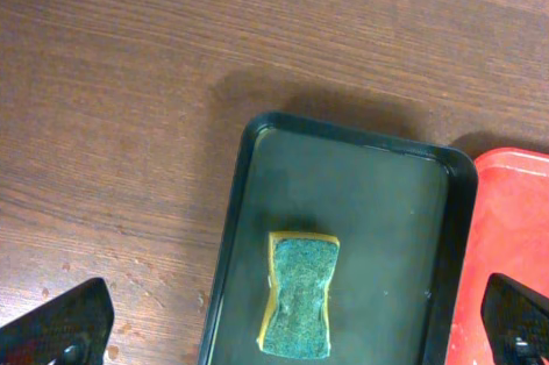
Query: What left-right shift would put the TCP in line with the dark green tray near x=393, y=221?
(A) 8.2 cm right
(B) 8.2 cm left
Result: (A) 8.2 cm right
Query: Find: distance between gripper tips and the sponge.
(A) 10.2 cm
(B) 21.2 cm
Result: (B) 21.2 cm
Query: if the hand moves 9 cm straight ahead, does it still fall short of the dark green tray
(A) No
(B) Yes
Result: (B) Yes
